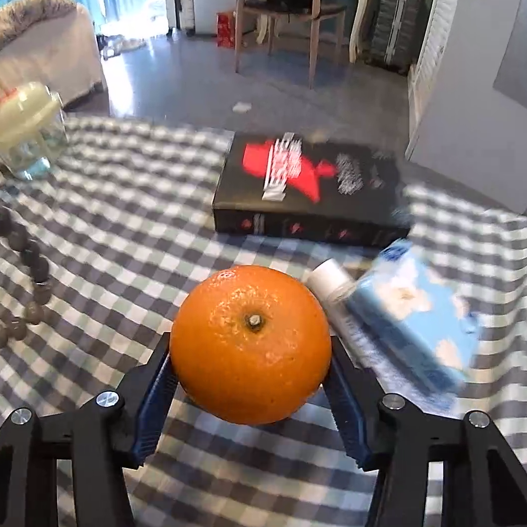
Which is the shorter object by length in real life, the black Nescafe box @ (x=280, y=186) or the blue tissue pack?
Answer:
The blue tissue pack
On the image's horizontal axis, does the black Nescafe box @ (x=280, y=186) fall left or right of the blue tissue pack?
Answer:
Left
Please state how far the orange @ (x=250, y=334) has to travel left/right, up/down and forward/back, in directions relative to the camera, to get to the black Nescafe box @ (x=280, y=186).
Answer:
Right by 1.8 centimetres; up by 6.5 centimetres; forward by 9.9 centimetres
width of the orange @ (x=250, y=334) more than 10 centimetres?
Answer:
No
